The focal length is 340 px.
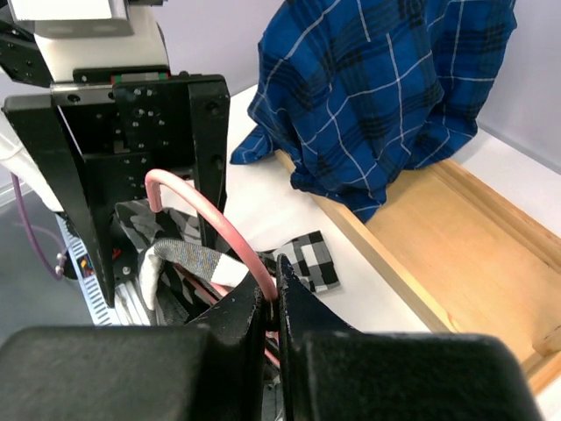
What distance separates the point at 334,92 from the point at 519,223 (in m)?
0.38

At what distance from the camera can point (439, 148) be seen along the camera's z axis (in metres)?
0.62

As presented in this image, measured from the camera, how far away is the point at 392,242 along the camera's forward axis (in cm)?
59.2

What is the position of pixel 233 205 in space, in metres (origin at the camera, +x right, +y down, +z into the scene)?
(-0.092, -0.015, 0.680)

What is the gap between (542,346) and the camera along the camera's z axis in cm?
46.0

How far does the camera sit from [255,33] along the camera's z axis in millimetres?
880

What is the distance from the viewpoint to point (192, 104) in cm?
18.2

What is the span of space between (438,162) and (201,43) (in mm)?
604

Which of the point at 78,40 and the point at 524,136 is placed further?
the point at 524,136

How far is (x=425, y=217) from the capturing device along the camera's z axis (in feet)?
2.01

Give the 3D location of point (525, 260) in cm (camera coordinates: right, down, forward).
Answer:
(39.4, 7.6, 54.6)

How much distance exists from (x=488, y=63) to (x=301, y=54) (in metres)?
0.37

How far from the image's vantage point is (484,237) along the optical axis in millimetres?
578

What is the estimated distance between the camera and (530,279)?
0.53m

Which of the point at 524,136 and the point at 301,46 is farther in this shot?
the point at 524,136

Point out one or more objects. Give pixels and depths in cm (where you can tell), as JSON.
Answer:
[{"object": "blue shirt", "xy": [386, 87], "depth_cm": 44.5}, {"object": "pink hanger", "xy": [219, 224]}]

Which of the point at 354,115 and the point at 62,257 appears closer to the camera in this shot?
the point at 354,115

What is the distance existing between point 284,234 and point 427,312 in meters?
0.27
